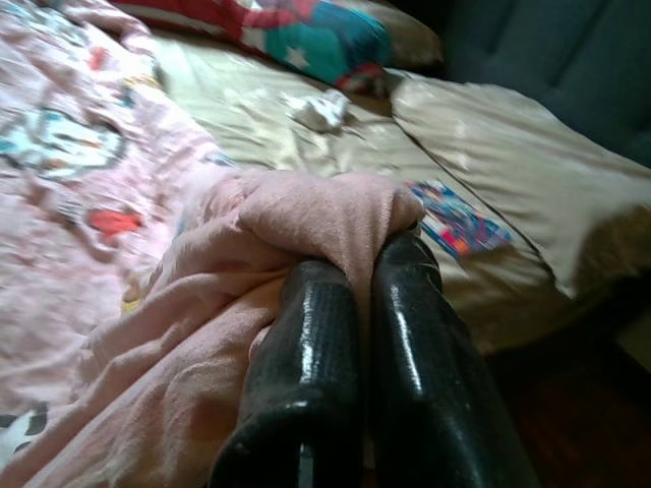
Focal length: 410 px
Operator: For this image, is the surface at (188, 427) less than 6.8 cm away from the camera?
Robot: no
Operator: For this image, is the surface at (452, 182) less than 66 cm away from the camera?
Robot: no
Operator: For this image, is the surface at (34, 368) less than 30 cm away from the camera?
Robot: no
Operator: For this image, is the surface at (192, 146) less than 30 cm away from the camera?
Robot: no
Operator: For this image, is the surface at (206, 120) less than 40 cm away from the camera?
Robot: no
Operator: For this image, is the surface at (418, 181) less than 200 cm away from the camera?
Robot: yes
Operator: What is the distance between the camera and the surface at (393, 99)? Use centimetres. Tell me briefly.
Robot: Close to 110.0 cm.
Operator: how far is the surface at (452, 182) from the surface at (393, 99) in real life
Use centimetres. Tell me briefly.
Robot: About 34.5 cm, straight-line.
